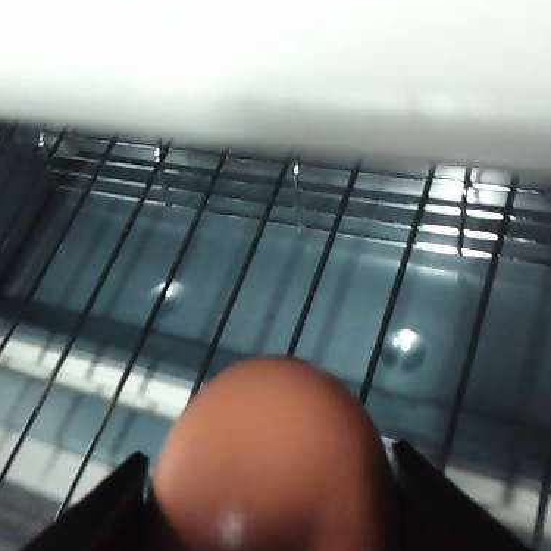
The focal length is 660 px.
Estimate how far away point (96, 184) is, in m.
0.313
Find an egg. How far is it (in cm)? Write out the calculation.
Position in the image: (274, 545)
Edge pixels: (150, 510), (394, 510)
Size in the image = 394 - 150 = 244 px
Actual size ≈ 3.7 cm
Distance = focal length × actual size / size in the image = 660 × 3.7 / 244 = 10.0 cm
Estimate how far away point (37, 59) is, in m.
0.078
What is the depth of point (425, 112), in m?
0.070
